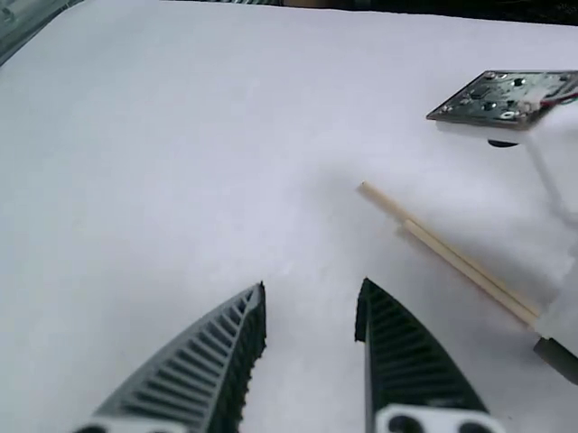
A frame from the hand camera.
Input: Work out how far the spot at (441, 214) is from the spot at (233, 45).
(A) 0.275 meters
(B) 0.065 meters
(C) 0.134 meters
Output: A
Input: Please determine how far apart the spot at (565, 36) and the spot at (303, 127) are.
(A) 0.131 meters
(B) 0.254 meters
(C) 0.495 meters
Output: B
Input: Report the depth value at the spot at (246, 148).
(A) 0.315 meters
(B) 0.153 meters
(C) 0.220 meters
Output: A
